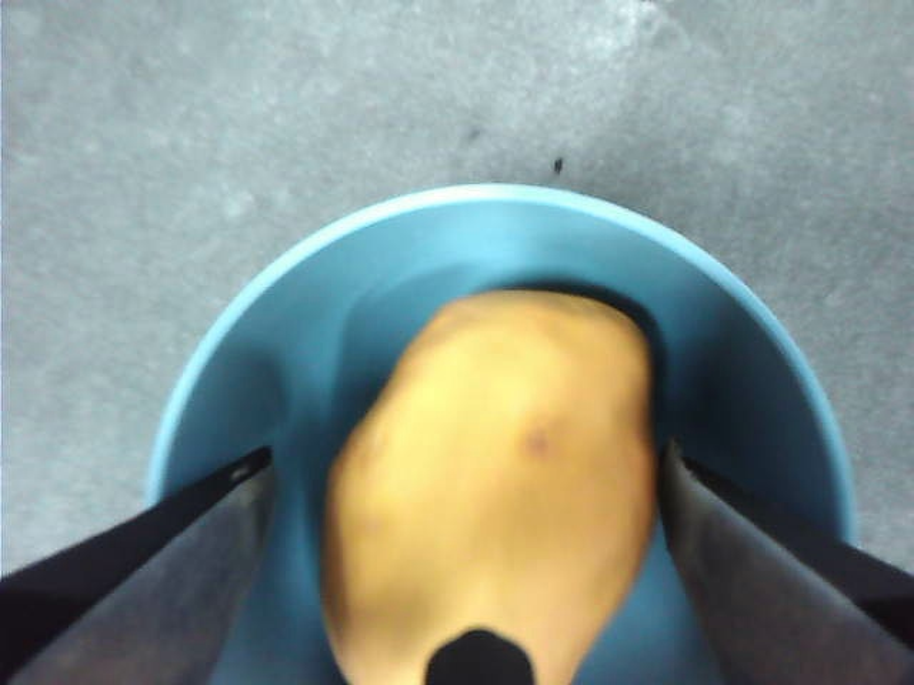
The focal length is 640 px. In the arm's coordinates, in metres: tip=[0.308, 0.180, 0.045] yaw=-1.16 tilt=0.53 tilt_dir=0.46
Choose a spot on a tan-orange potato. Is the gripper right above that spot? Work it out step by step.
Tan-orange potato: at (491, 485)
Going straight down, the gripper lands at: (468, 464)
Offset right in the image ~ 0.005 m
Offset up in the image ~ -0.002 m
Image right, in the arm's axes = (cos(yaw), sin(yaw)) = (cos(-1.16), sin(-1.16)) = (0.399, -0.917)
Image up, in the arm's axes = (-sin(yaw), cos(yaw)) = (0.917, 0.399)
Move = offset right * image right + offset up * image up = 0.005 * (0.399, -0.917) + (-0.002) * (0.917, 0.399) = (0.000, -0.005) m
New position = tip + move = (0.308, 0.180) + (0.000, -0.005) = (0.308, 0.175) m
Length of the move = sqrt(0.000**2 + (-0.005)**2) = 0.005 m
Lined up (within 0.02 m)? 0.005 < 0.02, so yes
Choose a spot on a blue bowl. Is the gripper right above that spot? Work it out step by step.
Blue bowl: at (287, 330)
Going straight down, the gripper lands at: (468, 464)
Offset right in the image ~ -0.036 m
Offset up in the image ~ 0.027 m
Image right, in the arm's axes = (cos(yaw), sin(yaw)) = (cos(-1.16), sin(-1.16)) = (0.399, -0.917)
Image up, in the arm's axes = (-sin(yaw), cos(yaw)) = (0.917, 0.399)
Move = offset right * image right + offset up * image up = -0.036 * (0.399, -0.917) + 0.027 * (0.917, 0.399) = (0.010, 0.044) m
New position = tip + move = (0.308, 0.180) + (0.010, 0.044) = (0.318, 0.224) m
Length of the move = sqrt(0.010**2 + 0.044**2) = 0.045 m
Lined up (within 0.02 m)? 0.045 >= 0.02, so no
